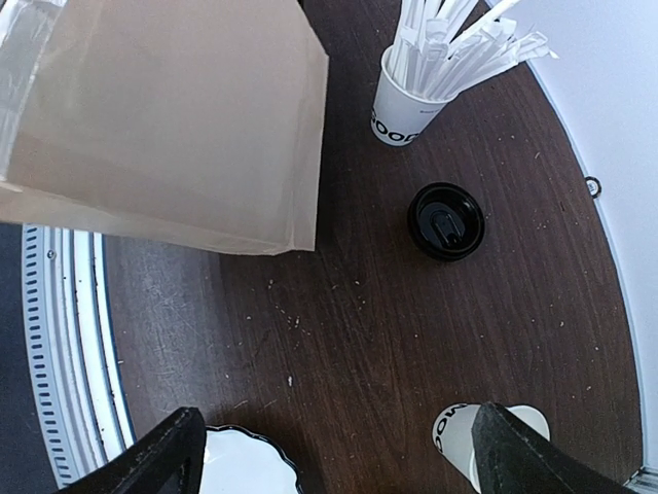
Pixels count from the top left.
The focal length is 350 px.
Going by the hand-eye camera, the hand must shift toward the lidless white cup at pixel (450,431) down.
Distance from the fingertips to the black lid at pixel (446,218): 33.4 cm.
Horizontally, the lidless white cup at pixel (450,431) is offset from the gripper to the right.
The approach depth from the fingertips to the lidless white cup at pixel (450,431) is about 13.3 cm.
